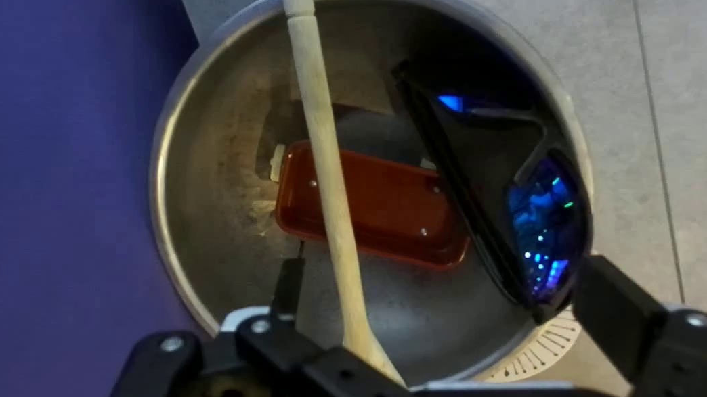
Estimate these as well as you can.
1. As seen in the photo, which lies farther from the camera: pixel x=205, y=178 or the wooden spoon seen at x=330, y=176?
The more distant is pixel x=205, y=178.
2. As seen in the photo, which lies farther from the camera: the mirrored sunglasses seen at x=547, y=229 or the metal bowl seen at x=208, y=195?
The more distant is the metal bowl.
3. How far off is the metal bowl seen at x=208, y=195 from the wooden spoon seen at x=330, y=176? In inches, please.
~3.4 inches
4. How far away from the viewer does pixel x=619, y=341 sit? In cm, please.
About 13.4 centimetres.
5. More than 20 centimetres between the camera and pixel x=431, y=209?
Yes.
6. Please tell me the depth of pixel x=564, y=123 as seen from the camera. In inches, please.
Maybe 7.7 inches.
